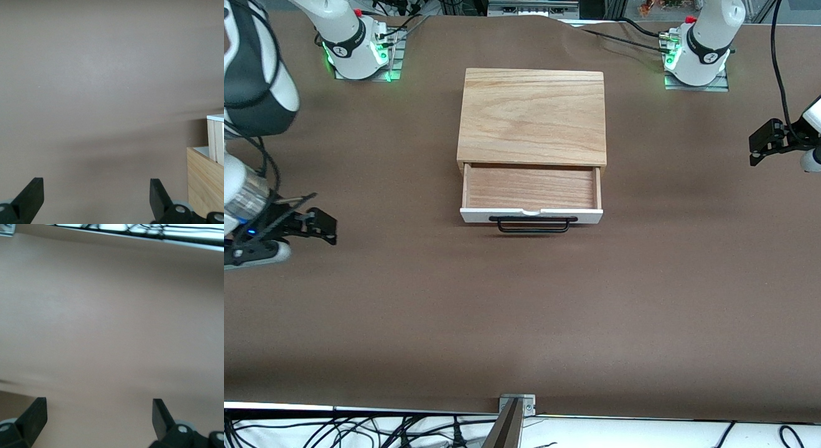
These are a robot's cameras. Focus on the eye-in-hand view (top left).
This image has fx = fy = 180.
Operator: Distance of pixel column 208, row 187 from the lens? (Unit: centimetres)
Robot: 45.8
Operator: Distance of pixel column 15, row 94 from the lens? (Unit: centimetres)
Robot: 55.5
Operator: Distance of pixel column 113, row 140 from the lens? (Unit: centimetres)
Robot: 57.8
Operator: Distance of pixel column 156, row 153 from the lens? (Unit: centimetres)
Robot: 58.6
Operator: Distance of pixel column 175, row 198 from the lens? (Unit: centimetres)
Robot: 60.0
